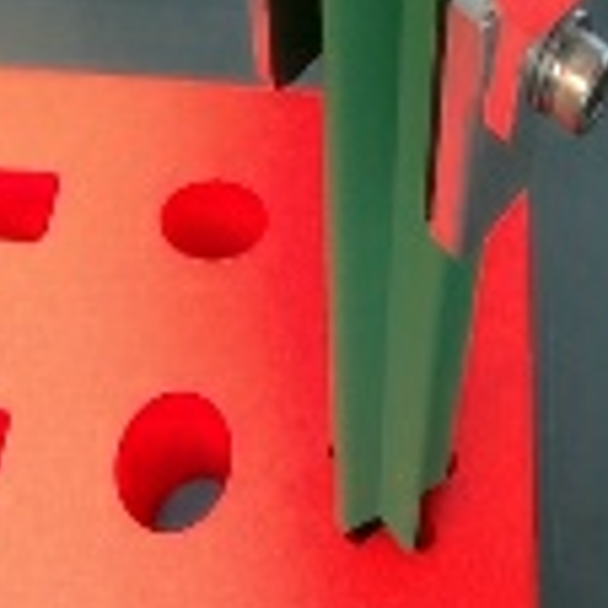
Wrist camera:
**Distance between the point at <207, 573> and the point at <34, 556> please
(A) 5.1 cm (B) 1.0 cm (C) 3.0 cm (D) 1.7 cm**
(A) 5.1 cm

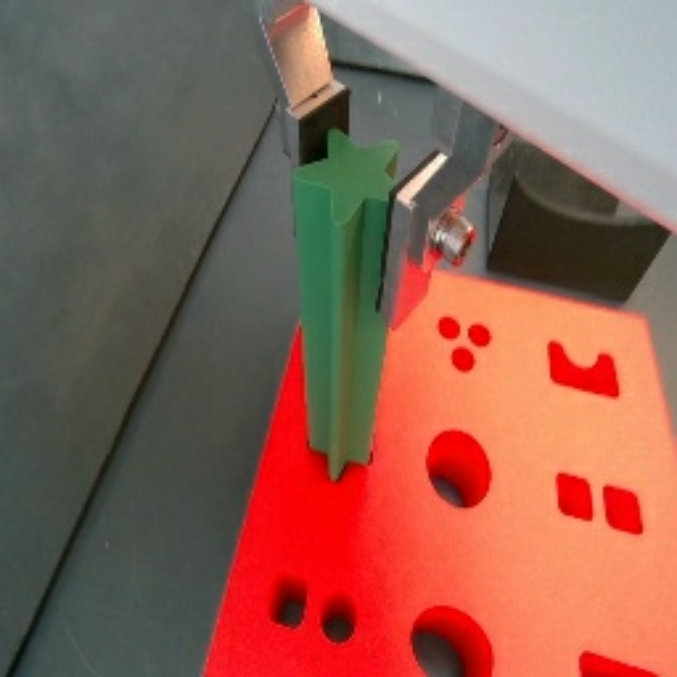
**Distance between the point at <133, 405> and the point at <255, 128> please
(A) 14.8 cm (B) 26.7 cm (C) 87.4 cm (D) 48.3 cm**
(B) 26.7 cm

